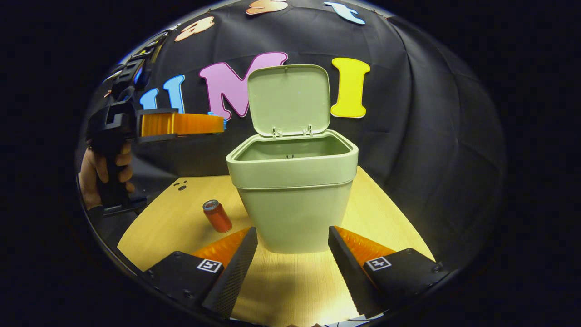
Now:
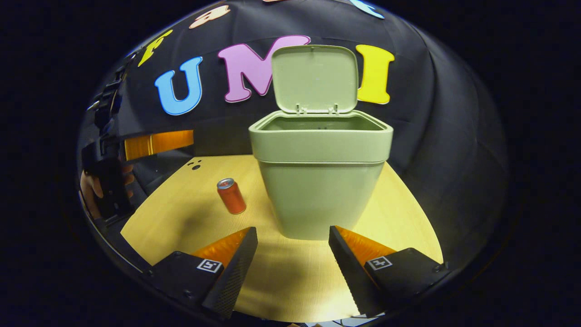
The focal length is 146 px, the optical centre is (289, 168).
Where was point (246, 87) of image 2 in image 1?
[226, 108]
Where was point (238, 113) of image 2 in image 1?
[219, 135]
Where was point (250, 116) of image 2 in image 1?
[231, 138]
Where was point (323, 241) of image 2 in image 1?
[307, 254]
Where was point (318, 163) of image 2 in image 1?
[291, 187]
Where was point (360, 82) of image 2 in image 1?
[335, 99]
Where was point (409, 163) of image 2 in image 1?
[390, 172]
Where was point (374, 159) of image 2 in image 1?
[343, 180]
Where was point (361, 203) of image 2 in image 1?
[337, 218]
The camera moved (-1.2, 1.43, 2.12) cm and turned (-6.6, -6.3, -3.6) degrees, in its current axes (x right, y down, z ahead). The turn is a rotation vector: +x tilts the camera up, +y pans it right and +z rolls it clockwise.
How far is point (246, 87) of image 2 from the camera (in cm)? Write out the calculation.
In image 1: (226, 108)
Lens distortion: too large to triangulate
Depth by eye ≈ 45.9 cm
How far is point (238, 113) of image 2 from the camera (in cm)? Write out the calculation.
In image 1: (219, 135)
Lens distortion: too large to triangulate
Depth by eye ≈ 55.4 cm
